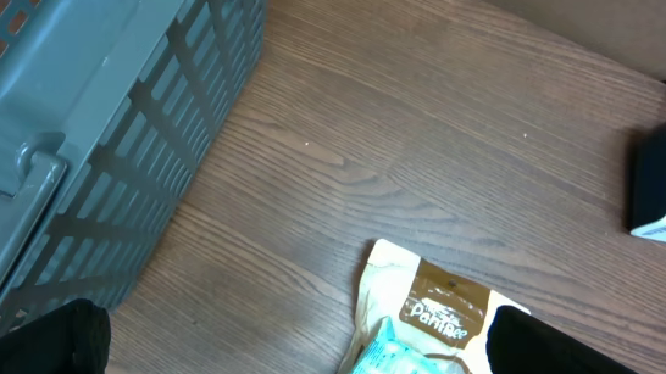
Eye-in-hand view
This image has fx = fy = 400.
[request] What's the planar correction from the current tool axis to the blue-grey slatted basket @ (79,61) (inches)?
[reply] 9.0 to the left, 0.2 up
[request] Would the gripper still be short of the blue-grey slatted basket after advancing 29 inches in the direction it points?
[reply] No.
